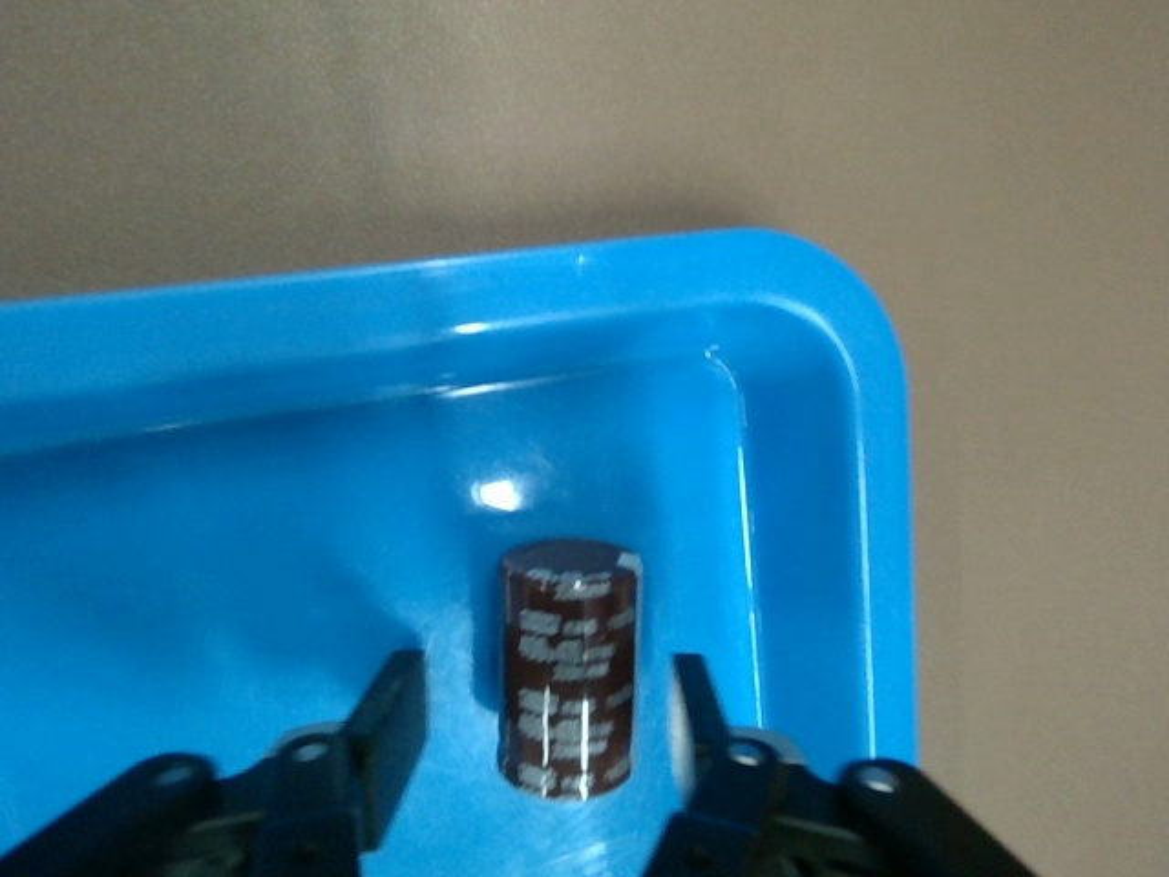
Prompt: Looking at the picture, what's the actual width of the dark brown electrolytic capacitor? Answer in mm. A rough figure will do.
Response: Approximately 27 mm.

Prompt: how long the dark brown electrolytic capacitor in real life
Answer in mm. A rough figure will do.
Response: Approximately 53 mm.

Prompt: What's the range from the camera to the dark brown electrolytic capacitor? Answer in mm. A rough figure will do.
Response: Approximately 137 mm.

